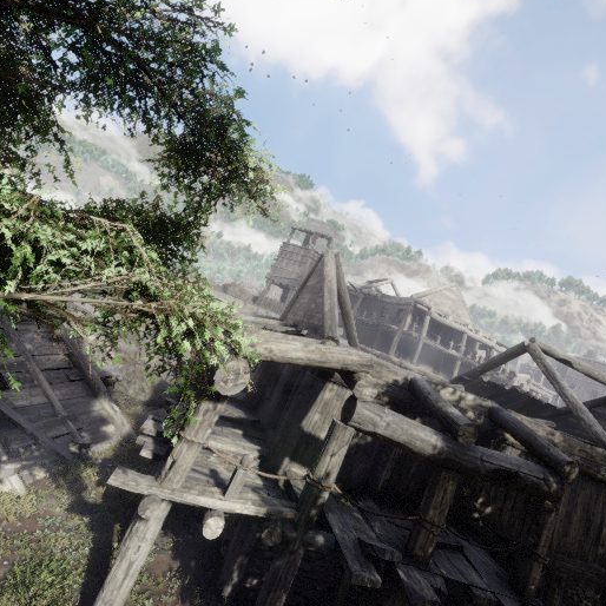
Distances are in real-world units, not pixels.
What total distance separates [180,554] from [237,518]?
1.47 metres

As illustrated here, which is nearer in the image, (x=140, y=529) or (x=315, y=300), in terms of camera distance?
(x=140, y=529)

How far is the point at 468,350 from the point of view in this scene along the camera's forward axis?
33.0 m

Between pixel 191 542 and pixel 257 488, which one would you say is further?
pixel 191 542

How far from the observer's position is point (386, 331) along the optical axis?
31940 millimetres

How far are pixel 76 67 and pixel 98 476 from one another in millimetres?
10388

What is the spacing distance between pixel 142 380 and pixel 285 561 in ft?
47.7

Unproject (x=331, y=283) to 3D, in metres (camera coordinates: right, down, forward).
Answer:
(0.90, -0.61, 11.81)

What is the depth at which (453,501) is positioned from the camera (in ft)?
31.2

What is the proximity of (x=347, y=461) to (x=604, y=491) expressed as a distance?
7.40m

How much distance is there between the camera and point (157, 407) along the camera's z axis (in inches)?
713

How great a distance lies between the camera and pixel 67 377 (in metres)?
13.5

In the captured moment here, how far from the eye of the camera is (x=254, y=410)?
12.8 m

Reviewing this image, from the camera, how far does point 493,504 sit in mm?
9713

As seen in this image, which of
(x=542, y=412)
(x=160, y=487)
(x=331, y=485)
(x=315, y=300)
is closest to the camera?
(x=160, y=487)

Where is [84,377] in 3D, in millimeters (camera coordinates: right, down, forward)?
(-8169, 2792, 14144)

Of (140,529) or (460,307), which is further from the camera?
(460,307)

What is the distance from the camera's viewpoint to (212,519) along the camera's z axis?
5.95 meters

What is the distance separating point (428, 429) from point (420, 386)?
1.88 metres

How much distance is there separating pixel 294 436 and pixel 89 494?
5837mm

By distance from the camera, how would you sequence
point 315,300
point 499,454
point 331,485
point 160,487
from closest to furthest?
point 160,487 → point 331,485 → point 499,454 → point 315,300

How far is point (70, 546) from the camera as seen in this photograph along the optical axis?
812 centimetres

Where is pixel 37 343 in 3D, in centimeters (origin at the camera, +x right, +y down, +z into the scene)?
(-934, 143, 1324)
